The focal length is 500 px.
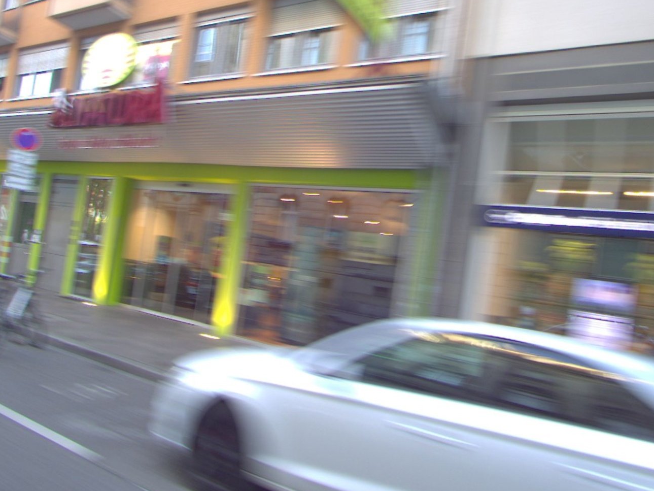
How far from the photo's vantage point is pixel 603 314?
24.0 feet

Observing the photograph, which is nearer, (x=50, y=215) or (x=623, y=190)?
(x=623, y=190)

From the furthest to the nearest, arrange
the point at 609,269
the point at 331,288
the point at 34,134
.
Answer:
the point at 609,269, the point at 34,134, the point at 331,288

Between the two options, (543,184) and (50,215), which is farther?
(50,215)

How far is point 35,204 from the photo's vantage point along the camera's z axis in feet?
44.6

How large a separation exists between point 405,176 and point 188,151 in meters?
4.31

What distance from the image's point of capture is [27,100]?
14.1 meters

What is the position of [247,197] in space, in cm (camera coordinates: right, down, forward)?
(-152, -89, 969)

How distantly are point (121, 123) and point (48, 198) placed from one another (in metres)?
5.65

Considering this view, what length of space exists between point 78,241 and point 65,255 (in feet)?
2.16

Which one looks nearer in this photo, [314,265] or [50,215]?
[314,265]

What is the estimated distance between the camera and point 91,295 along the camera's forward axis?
12.8 m

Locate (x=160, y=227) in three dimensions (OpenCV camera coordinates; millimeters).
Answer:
(-4817, -488, 14505)

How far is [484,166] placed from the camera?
24.2 ft

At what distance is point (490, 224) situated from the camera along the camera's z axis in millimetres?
7291

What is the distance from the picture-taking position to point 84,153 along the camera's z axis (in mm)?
11662

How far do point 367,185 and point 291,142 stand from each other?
1415mm

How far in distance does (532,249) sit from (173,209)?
9.96 meters

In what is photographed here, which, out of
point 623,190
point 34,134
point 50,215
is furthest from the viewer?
point 50,215

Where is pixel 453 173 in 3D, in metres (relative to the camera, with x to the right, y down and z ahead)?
(1.91, -1.03, 7.58)

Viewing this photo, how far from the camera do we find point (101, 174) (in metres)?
12.1

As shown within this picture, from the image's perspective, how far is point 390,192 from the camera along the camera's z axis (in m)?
8.12

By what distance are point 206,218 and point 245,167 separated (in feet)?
21.9
